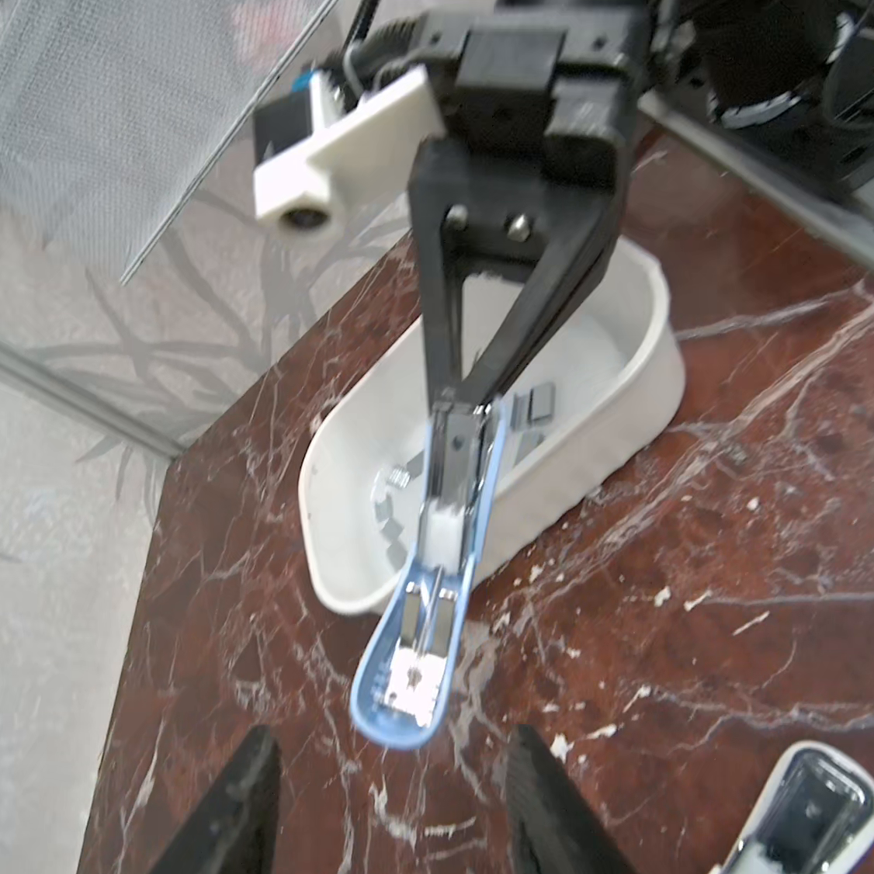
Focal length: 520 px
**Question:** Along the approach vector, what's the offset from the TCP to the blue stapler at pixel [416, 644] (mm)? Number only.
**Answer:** 56

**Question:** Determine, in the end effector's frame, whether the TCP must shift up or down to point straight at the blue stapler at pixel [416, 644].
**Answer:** down

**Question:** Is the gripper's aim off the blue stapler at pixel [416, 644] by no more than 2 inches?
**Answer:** yes

